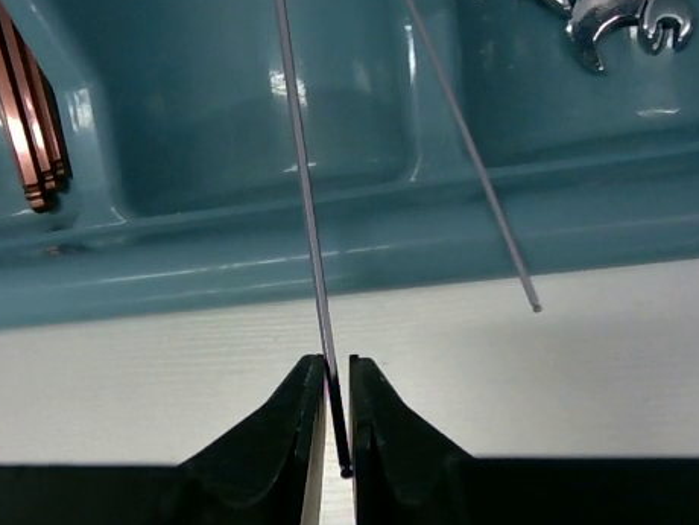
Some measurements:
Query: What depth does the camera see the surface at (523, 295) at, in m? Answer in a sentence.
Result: It's about 0.242m away.
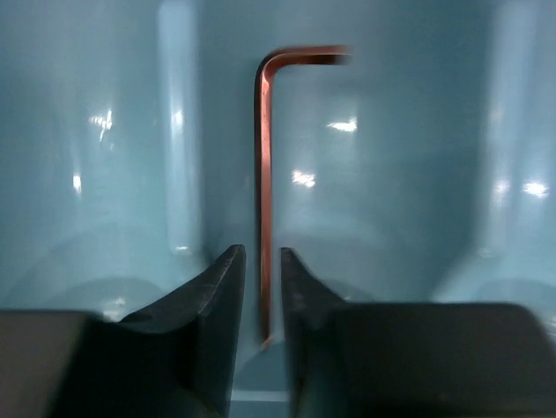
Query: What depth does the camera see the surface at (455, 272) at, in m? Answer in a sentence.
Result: It's about 0.191m away.
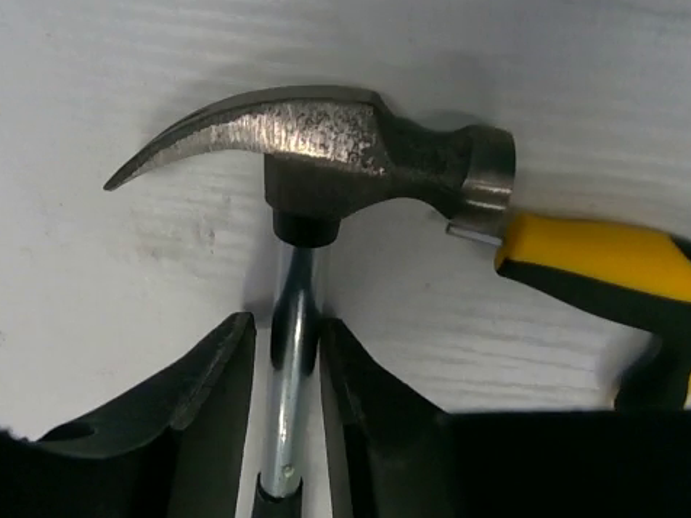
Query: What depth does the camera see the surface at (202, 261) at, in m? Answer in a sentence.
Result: It's about 0.140m away.
